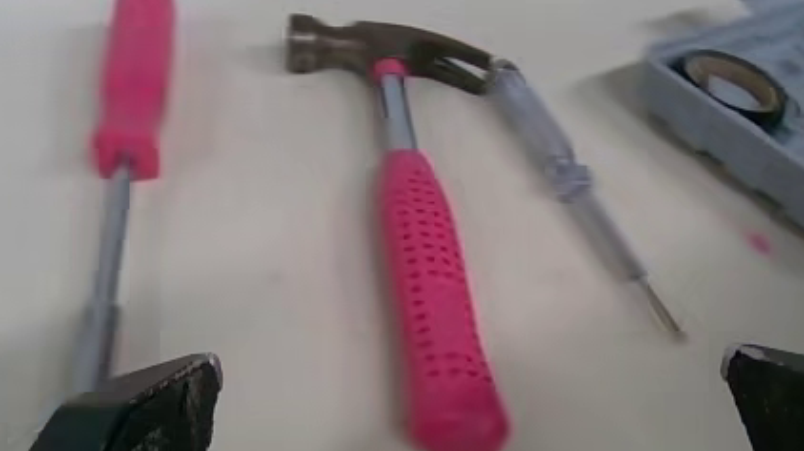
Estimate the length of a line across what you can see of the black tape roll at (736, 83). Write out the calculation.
True size ~ 4.0 cm
Edge pixels: (690, 55), (783, 111)
Size in the image = sqrt((783 - 690)**2 + (111 - 55)**2) = 109 px
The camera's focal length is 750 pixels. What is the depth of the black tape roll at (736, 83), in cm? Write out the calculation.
Distance = focal length * true size / size in the image = 750 * 4.0 / 109 = 27.5 cm
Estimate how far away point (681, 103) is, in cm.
26.2
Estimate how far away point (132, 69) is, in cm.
21.5
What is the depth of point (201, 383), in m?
0.096
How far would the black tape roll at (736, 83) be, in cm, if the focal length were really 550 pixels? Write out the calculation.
Distance = focal length * true size / size in the image = 550 * 4.0 / 109 = 20.2 cm
